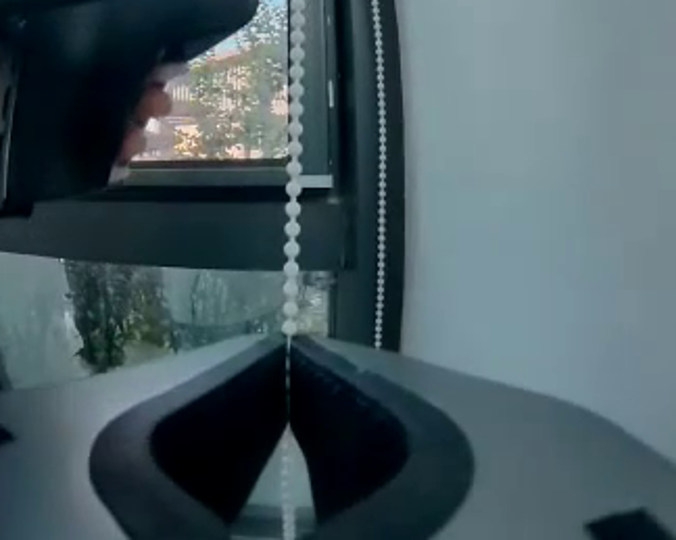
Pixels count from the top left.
**From this vantage point, how far off is the spot at <249, 349>?
a: 4cm
b: 1cm
c: 8cm
d: 2cm**
c

**What is the true 3D distance from the spot at <309, 255> to the spot at <249, 349>?
a: 20cm
b: 41cm**
a

**Give me the range from the camera to the spot at <90, 209>.
a: 9cm
b: 24cm
c: 14cm
d: 40cm**
b

